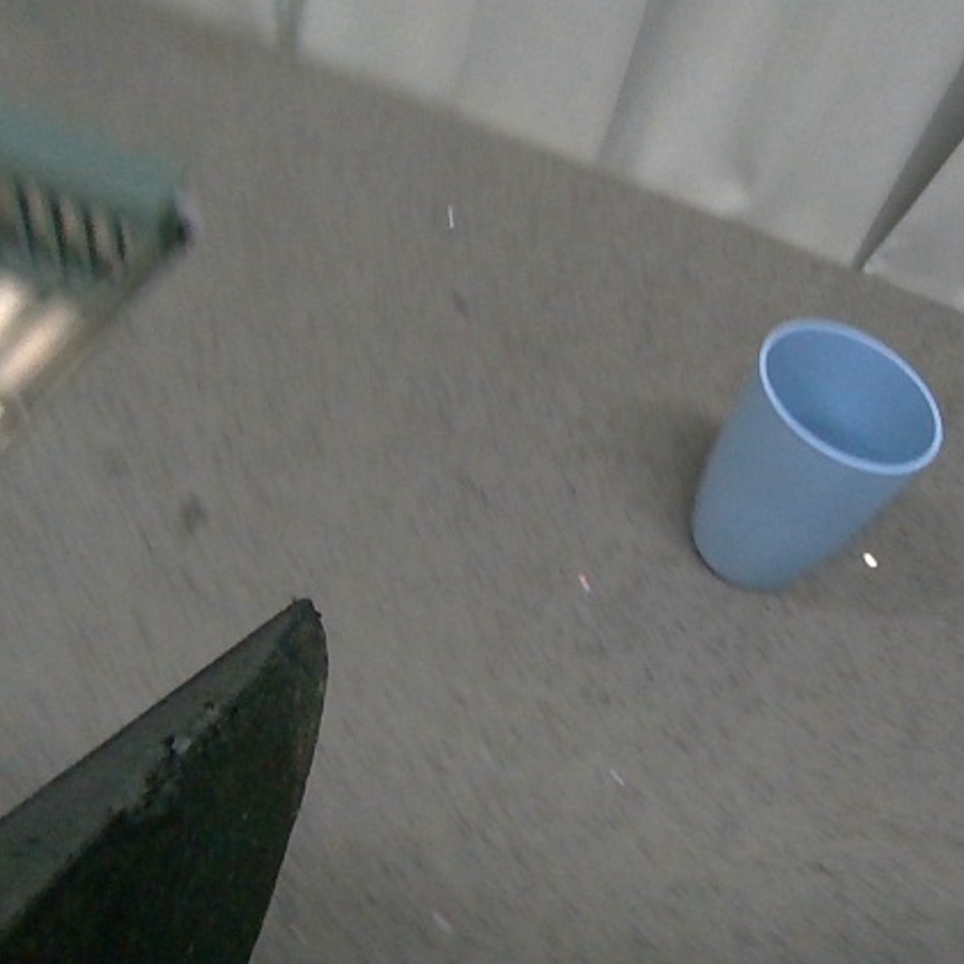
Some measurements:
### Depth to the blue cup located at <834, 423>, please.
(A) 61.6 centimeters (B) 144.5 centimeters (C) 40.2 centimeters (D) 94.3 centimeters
C

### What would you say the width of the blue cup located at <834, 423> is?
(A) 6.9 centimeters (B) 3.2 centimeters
A

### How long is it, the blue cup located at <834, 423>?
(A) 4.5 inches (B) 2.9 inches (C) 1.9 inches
A

